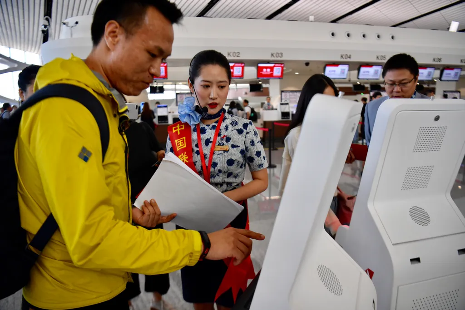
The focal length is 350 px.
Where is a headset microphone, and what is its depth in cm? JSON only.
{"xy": [198, 105], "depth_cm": 122.0}
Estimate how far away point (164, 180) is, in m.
0.982
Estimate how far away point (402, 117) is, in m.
0.885
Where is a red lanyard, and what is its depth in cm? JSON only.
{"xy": [211, 151], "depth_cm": 119.8}
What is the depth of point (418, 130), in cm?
91.2
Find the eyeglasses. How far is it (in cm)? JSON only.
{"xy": [398, 84], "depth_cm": 185.6}
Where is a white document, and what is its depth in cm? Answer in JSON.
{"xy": [189, 197], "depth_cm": 100.5}
